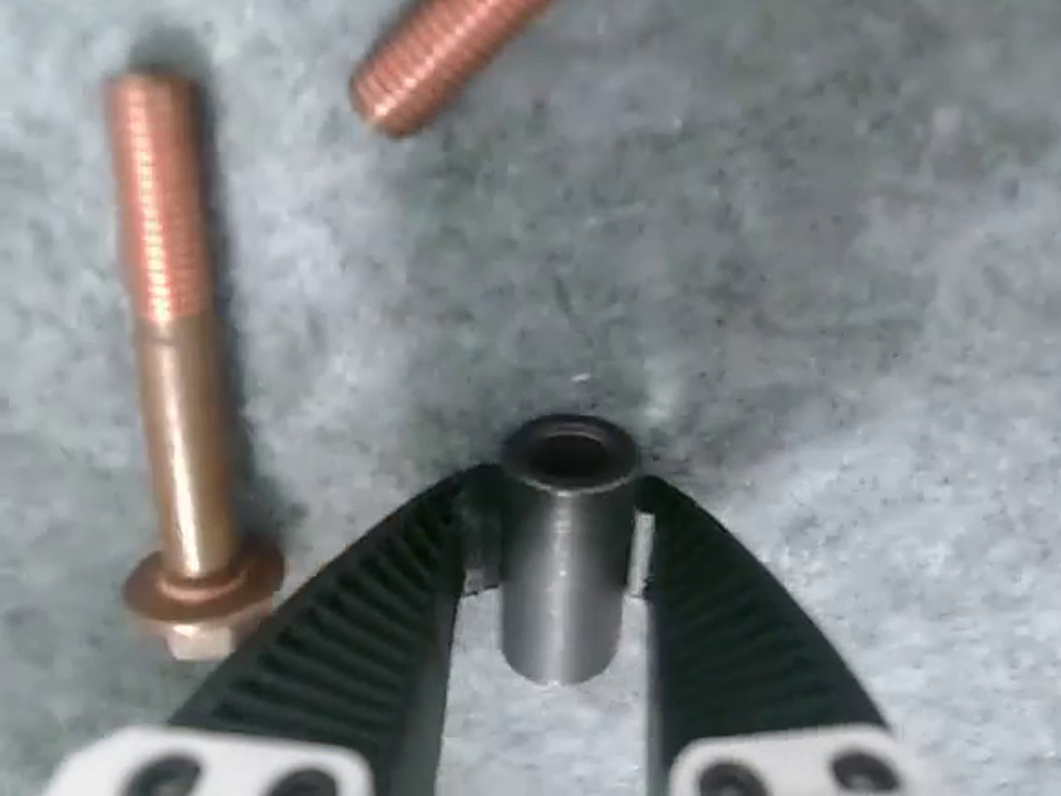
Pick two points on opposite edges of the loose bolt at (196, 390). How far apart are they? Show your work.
True span ≈ 7.3 cm
Opposite edges: (185, 79), (207, 657)
Apparent span = √((207 − 185)² + (657 − 79)²) = 578 px
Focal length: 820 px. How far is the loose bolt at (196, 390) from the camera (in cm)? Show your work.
Distance from the camera = focal length × true span / apparent span = 820 × 7.3 / 578 = 10.4 cm
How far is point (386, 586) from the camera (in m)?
0.096
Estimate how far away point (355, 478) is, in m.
0.118
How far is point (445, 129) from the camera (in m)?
0.096
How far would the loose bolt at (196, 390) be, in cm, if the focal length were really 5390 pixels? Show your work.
Distance from the camera = focal length × true span / apparent span = 5390 × 7.3 / 578 = 68.1 cm
